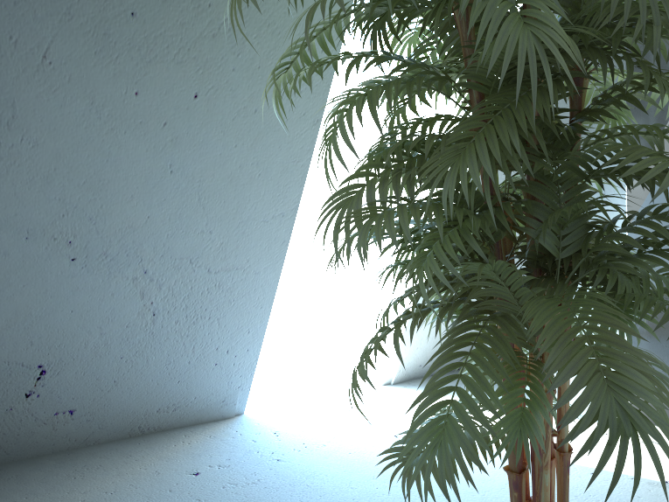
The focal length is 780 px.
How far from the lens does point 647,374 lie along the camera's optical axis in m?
1.10

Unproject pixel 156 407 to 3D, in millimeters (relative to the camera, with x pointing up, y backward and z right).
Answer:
(-598, -2970, -680)

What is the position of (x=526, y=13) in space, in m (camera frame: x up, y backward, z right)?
(0.32, -1.03, 0.26)

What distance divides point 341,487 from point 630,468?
936mm

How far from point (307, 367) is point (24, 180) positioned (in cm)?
193

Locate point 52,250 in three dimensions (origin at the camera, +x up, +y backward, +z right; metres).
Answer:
(0.00, -2.25, -0.82)

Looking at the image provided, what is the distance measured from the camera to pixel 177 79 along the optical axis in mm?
2036

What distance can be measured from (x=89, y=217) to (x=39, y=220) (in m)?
0.14

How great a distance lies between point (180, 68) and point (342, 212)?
0.95m

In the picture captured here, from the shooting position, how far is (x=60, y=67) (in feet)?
6.18

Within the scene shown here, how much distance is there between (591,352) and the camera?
1057mm

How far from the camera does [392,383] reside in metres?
3.54

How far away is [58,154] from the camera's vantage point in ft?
6.71

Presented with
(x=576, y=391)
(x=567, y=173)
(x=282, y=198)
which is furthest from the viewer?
(x=282, y=198)

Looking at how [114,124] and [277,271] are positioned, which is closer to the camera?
[114,124]

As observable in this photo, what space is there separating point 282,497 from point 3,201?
3.98ft

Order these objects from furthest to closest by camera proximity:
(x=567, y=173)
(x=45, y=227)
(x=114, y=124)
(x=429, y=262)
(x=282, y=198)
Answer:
(x=282, y=198), (x=45, y=227), (x=114, y=124), (x=567, y=173), (x=429, y=262)

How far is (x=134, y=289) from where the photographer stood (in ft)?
8.20

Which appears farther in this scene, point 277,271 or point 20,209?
point 277,271

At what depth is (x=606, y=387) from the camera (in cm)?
101

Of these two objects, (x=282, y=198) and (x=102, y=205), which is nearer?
(x=102, y=205)

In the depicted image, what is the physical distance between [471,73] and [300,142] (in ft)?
3.69

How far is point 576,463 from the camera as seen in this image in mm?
2595
